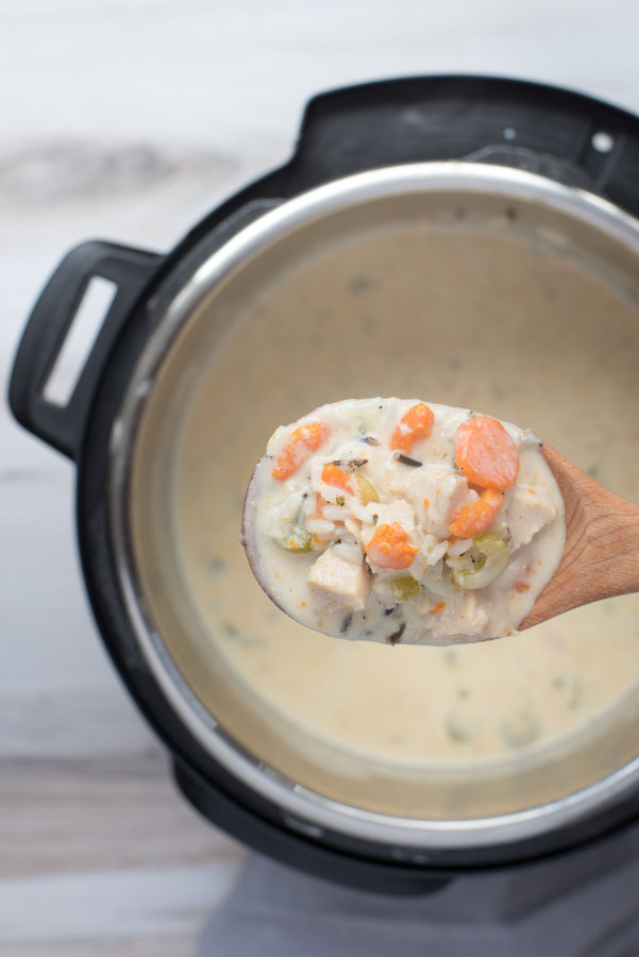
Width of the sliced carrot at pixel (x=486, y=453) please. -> 16 mm
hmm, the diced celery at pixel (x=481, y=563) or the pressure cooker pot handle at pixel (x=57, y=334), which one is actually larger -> the pressure cooker pot handle
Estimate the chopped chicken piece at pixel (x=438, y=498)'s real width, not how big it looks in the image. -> 17 mm
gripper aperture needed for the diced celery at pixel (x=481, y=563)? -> 10 mm
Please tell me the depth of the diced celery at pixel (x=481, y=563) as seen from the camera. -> 361 mm
